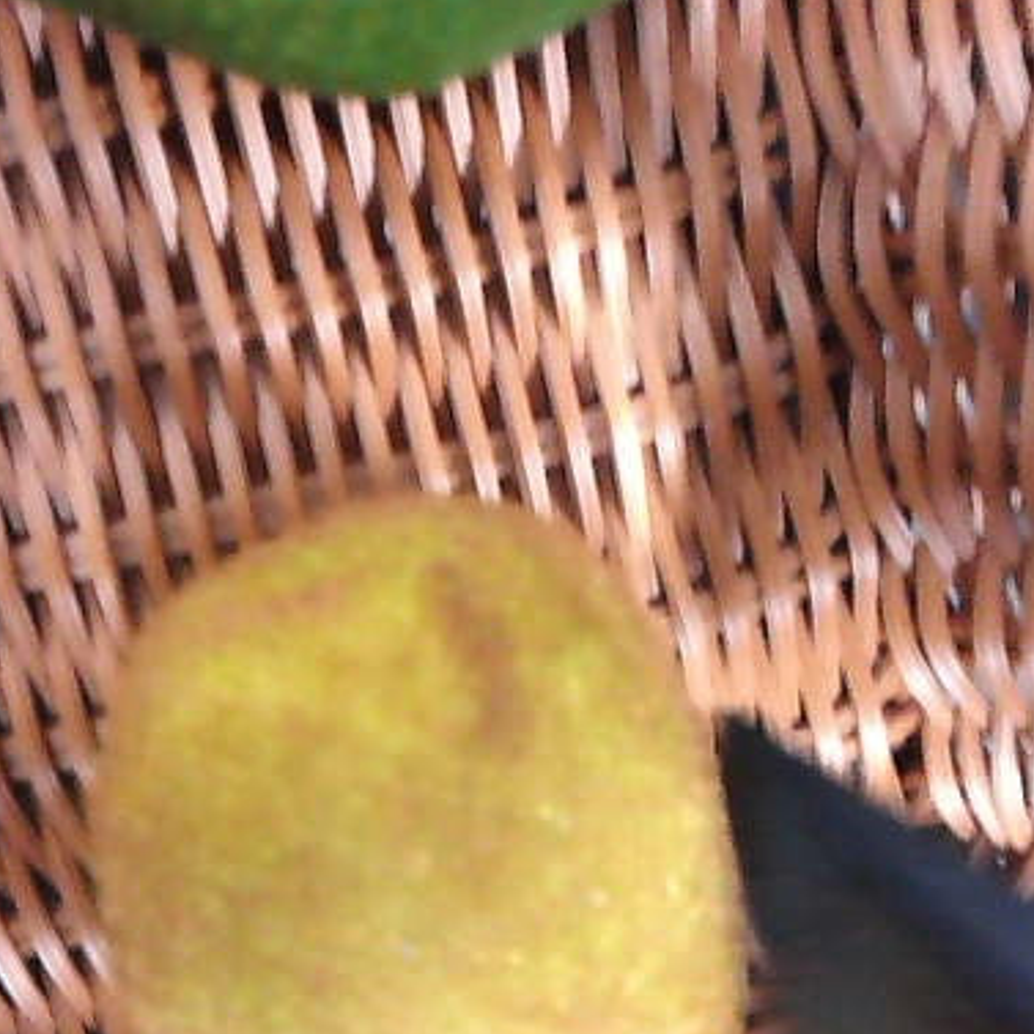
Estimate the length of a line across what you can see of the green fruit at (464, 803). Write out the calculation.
Physical size ≈ 5.3 cm
Opposite edges: (94, 803), (719, 803)
Size in the image = 719 − 94 = 625 px
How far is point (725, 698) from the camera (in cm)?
14.3
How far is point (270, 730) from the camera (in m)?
0.097
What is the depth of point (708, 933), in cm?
10.2
